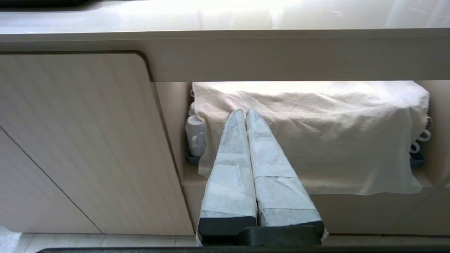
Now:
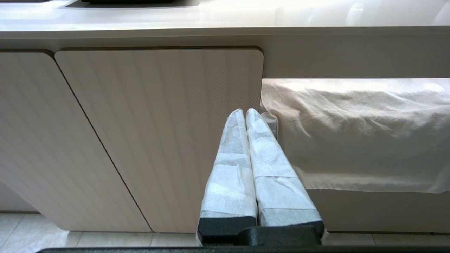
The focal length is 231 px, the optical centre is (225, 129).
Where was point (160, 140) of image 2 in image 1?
[75, 143]
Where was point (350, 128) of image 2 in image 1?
[279, 130]
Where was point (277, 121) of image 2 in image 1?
[204, 123]
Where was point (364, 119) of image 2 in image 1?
[292, 121]
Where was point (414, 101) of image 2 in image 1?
[346, 103]
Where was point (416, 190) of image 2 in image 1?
[347, 192]
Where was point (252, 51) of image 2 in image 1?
[130, 55]
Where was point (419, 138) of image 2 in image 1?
[347, 140]
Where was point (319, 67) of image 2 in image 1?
[206, 71]
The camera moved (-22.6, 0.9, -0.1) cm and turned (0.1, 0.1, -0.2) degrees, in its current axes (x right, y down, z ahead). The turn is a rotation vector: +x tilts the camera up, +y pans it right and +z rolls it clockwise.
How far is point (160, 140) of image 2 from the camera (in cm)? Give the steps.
In image 1: (75, 143)
Lens distortion: small
Without the rotation = (75, 143) rotated by (-0.1, -0.1, 0.2) degrees = (74, 143)
Shift in x = 74 − 160 = -86 px
Pixels from centre = 74 − 225 = -151 px
Depth = (focal length × move right − pixels from centre × move ahead) ÷ shift = (231 × (-22.6) − (-151) × (-0.1)) ÷ (-86) = (-5220.6 − 15.1) ÷ (-86) = -5235.7 ÷ (-86) = 60.9 cm
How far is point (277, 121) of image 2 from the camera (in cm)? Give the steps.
In image 1: (204, 123)
Lens distortion: small
Without the rotation = (204, 123) rotated by (-0.1, -0.1, 0.2) degrees = (204, 123)
Shift in x = 204 − 277 = -73 px
Pixels from centre = 204 − 225 = -21 px
Depth = (focal length × move right − pixels from centre × move ahead) ÷ shift = (231 × (-22.6) − (-21) × (-0.1)) ÷ (-73) = (-5220.6 − 2.1) ÷ (-73) = -5222.7 ÷ (-73) = 71.5 cm
